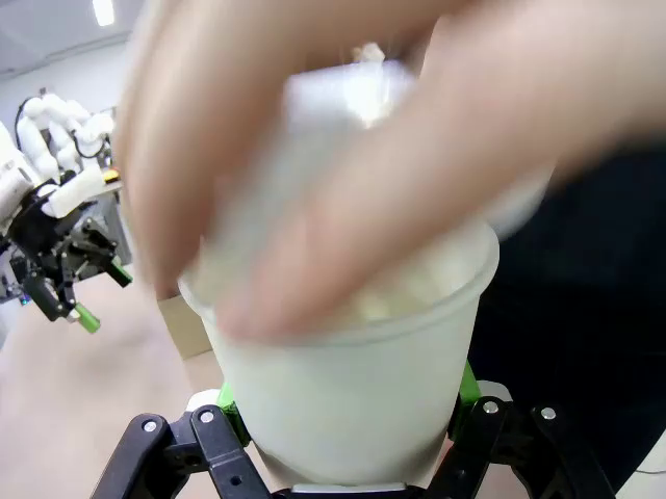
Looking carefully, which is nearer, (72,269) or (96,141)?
(72,269)

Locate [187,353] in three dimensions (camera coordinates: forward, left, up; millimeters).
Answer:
(464, 191, -127)

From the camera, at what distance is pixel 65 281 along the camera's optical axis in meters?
0.351

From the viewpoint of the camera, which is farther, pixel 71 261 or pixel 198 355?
pixel 198 355

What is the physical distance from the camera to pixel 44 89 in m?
4.171

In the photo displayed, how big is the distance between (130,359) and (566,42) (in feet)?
1.829

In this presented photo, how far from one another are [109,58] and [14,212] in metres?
6.110

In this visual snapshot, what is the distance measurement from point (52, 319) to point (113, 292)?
34.0cm

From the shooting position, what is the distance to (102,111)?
4845 millimetres

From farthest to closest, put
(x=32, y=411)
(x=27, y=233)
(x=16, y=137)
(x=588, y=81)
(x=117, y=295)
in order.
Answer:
(x=16, y=137)
(x=117, y=295)
(x=32, y=411)
(x=27, y=233)
(x=588, y=81)

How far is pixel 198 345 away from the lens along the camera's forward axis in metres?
0.466

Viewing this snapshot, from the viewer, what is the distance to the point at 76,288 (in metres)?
0.689

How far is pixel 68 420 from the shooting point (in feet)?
1.168

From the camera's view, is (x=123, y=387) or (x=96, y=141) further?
(x=96, y=141)

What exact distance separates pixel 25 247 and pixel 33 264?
0.022 m

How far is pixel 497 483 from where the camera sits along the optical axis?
0.254 meters

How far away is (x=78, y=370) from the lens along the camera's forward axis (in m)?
0.445

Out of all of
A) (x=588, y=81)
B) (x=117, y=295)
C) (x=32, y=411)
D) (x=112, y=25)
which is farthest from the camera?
(x=112, y=25)

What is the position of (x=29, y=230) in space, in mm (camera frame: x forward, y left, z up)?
(322, 335, 30)

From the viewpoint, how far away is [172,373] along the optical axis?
43.4cm

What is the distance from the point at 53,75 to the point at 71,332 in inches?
237.47

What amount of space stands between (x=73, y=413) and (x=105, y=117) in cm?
207.9

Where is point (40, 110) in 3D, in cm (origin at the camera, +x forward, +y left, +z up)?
(142.3, 150.9, 75.7)
